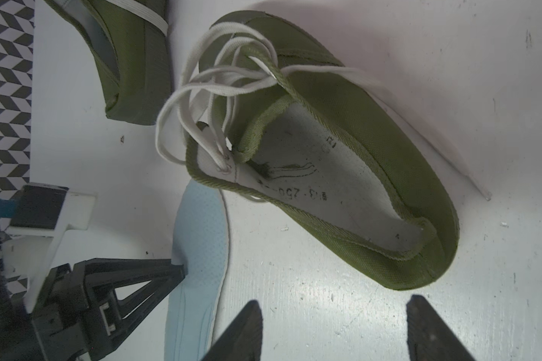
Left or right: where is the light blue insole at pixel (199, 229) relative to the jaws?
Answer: Left.
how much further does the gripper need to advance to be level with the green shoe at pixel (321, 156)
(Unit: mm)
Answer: 125 millimeters.
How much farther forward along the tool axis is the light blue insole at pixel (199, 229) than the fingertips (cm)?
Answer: 15.0 centimeters.
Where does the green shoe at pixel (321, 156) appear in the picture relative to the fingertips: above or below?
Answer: Above.
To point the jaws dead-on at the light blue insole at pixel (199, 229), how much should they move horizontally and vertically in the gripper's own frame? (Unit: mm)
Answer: Left: 122 millimeters, down: 93 millimeters.
